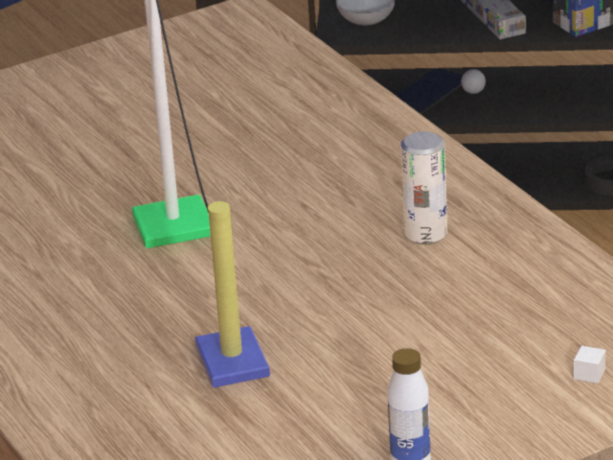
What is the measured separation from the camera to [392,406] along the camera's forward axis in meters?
2.551

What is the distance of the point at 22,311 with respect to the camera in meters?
2.895

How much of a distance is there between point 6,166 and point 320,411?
0.711 meters

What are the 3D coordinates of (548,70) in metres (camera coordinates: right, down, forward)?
(0.434, -0.286, 4.347)

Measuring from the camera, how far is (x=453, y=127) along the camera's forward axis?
419.9 centimetres

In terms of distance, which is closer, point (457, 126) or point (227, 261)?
point (227, 261)

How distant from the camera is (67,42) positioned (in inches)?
194.21

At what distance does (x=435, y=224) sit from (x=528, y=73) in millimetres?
1435

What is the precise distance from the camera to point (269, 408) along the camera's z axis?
8.858 ft

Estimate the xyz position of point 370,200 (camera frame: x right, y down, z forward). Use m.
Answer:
(0.081, -0.037, 3.067)

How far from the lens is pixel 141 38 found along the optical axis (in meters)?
3.485

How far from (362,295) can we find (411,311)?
6.9cm

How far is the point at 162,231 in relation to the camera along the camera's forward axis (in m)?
3.004

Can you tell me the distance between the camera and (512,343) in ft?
9.123

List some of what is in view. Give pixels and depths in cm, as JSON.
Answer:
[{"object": "block", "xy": [589, 364], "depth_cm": 269.5}, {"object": "can", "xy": [424, 187], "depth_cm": 292.4}]

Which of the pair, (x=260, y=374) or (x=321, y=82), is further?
(x=321, y=82)

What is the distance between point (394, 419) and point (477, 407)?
156 mm
